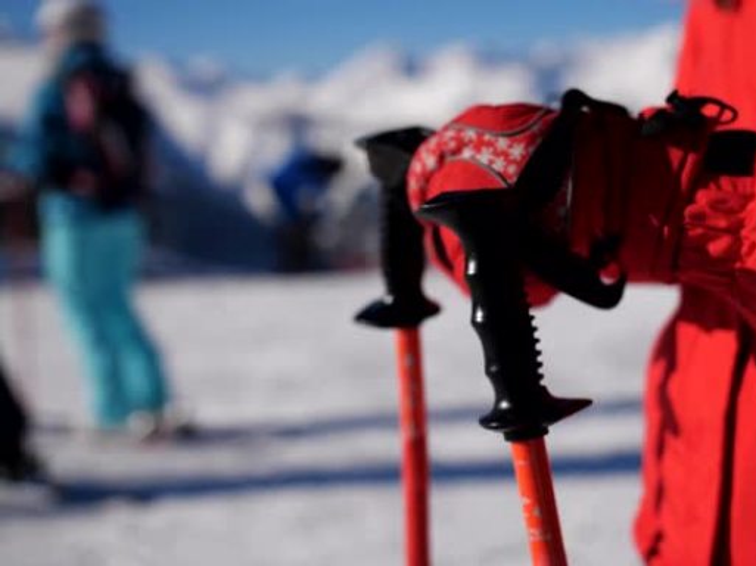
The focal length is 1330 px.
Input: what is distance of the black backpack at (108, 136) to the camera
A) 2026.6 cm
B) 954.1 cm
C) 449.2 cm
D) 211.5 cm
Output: C
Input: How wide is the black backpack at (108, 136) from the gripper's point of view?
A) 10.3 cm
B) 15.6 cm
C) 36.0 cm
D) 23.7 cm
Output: D
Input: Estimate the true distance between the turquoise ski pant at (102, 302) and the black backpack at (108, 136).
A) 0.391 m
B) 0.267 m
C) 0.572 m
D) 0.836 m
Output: C
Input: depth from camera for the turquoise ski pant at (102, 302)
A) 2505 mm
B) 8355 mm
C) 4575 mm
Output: C
